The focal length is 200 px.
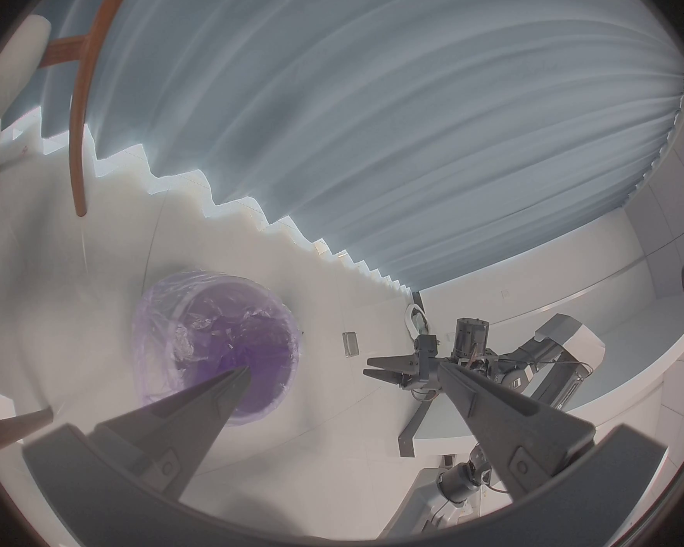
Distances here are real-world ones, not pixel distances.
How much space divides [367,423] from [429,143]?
1.194m

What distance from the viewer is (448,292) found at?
2043 mm

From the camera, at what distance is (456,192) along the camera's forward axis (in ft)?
2.363

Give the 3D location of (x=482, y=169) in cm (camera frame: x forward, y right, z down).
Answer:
(61.5, 53.5, -39.0)

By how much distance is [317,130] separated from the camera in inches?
17.85

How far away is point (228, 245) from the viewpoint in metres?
0.576

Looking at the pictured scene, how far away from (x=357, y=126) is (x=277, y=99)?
22.8cm

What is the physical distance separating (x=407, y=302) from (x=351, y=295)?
1112 millimetres

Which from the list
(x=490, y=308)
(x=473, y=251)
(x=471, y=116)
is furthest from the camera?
(x=490, y=308)

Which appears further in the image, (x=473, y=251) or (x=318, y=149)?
(x=473, y=251)

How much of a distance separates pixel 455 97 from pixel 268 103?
1.539 ft

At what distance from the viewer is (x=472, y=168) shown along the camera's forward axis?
1.990 feet

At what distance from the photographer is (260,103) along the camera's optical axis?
0.369 m

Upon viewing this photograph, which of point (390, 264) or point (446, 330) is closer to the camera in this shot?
point (390, 264)

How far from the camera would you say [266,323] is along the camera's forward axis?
1.199ft

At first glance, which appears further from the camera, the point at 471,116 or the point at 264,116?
the point at 471,116

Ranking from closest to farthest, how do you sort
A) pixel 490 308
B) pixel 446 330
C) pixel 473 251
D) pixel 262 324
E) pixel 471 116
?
pixel 262 324
pixel 471 116
pixel 473 251
pixel 490 308
pixel 446 330

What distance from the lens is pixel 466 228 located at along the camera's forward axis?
1.017 metres

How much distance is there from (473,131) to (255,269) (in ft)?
2.789

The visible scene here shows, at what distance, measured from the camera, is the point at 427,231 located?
1005 mm

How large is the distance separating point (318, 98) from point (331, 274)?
2.549ft

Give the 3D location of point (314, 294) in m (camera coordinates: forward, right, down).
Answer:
(0.856, -0.117, 0.092)

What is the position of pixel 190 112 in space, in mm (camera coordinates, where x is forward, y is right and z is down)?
(274, -309, -327)
